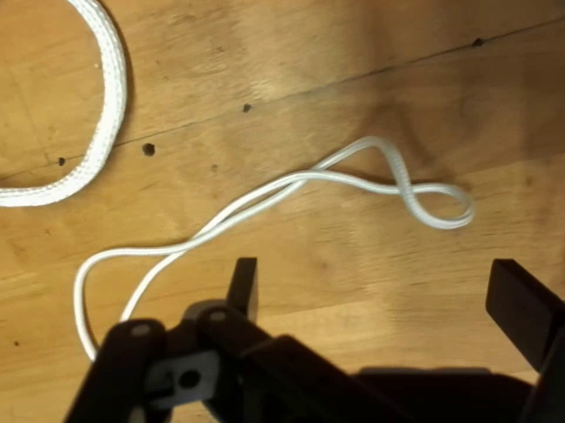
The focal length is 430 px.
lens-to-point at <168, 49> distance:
28.4 centimetres
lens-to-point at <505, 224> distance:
27.5 centimetres
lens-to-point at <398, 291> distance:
30.3 centimetres
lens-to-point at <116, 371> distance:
9.4 centimetres
